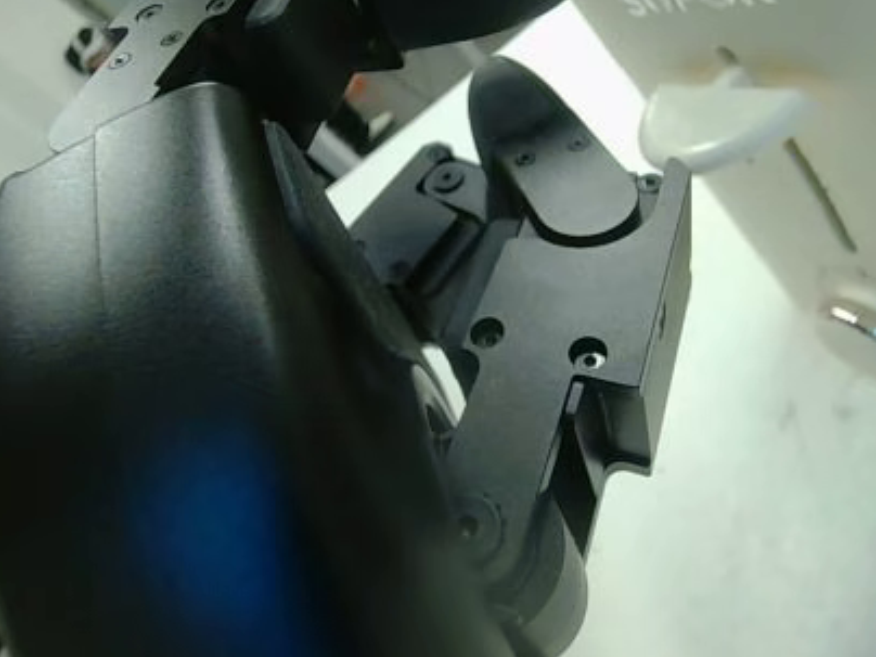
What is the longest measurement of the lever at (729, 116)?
Roughly 3 cm.
